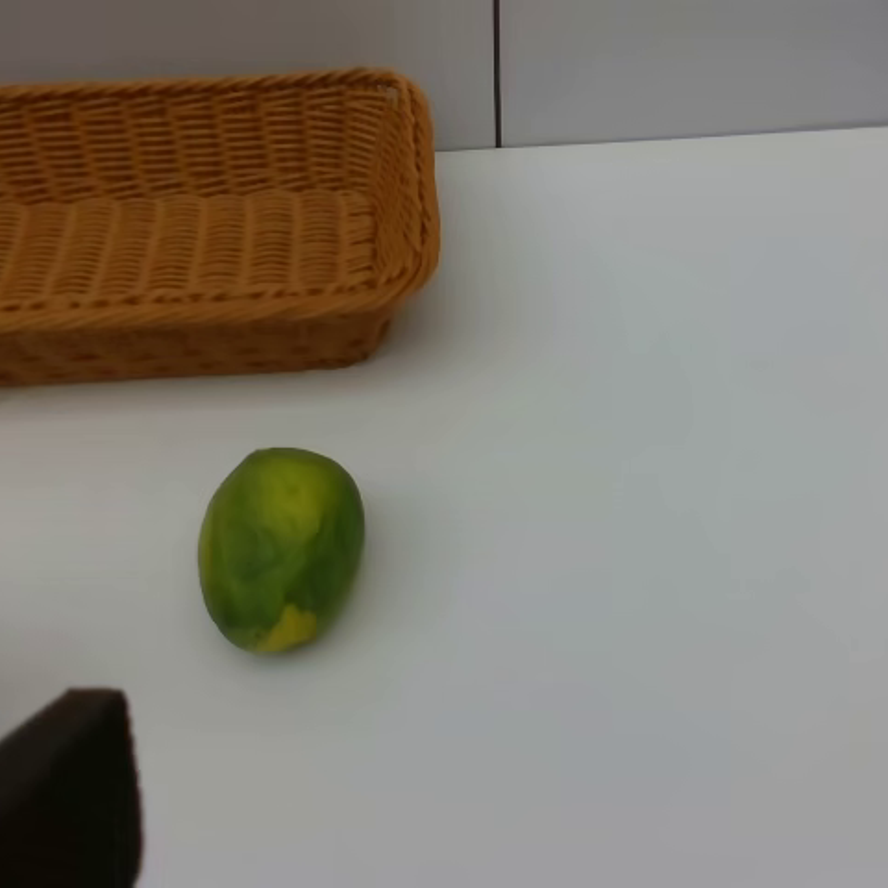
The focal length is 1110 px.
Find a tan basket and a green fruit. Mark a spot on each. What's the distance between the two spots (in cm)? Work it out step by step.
Tan basket: at (154, 226), depth: about 62.2 cm
Green fruit: at (282, 528), depth: about 41.0 cm
Offset in the image plane: about 18.8 cm
Depth offset = 62.2 - 41.0 = 21.2 cm
Distance = sqrt(offset in the image plane^2 + depth offset^2) = sqrt(18.8^2 + 21.2^2) = 28.3 cm
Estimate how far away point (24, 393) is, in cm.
54.4
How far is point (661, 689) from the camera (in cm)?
42.3
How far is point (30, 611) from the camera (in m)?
0.454
